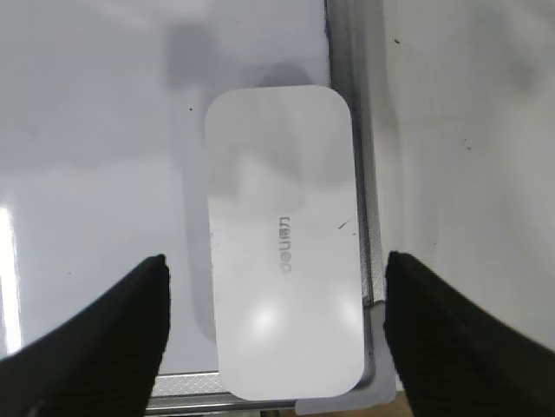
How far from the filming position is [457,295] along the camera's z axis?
95 millimetres

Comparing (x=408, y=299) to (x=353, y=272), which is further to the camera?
(x=353, y=272)

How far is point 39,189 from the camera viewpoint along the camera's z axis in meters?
0.202

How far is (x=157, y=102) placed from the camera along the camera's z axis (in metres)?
0.201

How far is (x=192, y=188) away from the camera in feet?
0.663

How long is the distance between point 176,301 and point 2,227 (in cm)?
8.9

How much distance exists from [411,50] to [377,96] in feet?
0.089

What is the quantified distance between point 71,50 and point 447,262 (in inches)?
8.14

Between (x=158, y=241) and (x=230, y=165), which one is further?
(x=158, y=241)

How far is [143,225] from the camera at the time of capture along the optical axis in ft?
0.664

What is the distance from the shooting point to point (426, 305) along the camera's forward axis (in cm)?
9.3

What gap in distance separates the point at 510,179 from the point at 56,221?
0.219 m

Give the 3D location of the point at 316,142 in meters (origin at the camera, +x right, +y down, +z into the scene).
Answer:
(0.015, -0.020, 0.172)

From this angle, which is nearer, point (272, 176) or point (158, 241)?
point (272, 176)

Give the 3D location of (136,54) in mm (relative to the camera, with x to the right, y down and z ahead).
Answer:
(-67, -65, 201)

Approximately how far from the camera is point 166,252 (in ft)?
0.665

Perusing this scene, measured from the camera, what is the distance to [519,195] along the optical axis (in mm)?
211

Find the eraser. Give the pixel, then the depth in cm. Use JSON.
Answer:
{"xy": [283, 240], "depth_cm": 16.9}
